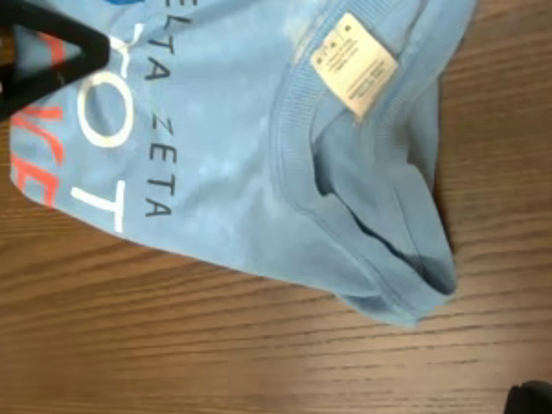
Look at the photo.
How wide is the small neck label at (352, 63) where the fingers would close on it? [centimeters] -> 4 cm.
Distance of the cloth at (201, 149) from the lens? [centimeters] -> 30 cm.
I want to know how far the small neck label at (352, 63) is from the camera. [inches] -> 11 in.
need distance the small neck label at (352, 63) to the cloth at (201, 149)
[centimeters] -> 8 cm.
